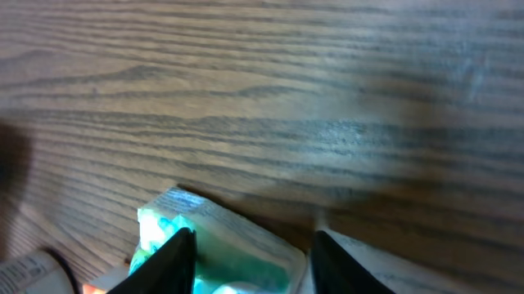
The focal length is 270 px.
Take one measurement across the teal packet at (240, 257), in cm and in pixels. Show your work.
Real span ≈ 7.1 cm
Edge pixels: (140, 227), (301, 275)
Span in pixels = √((301 − 140)² + (275 − 227)²) = 168 px
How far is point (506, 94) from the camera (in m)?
0.08
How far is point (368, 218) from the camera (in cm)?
9.8
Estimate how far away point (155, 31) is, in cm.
13.1
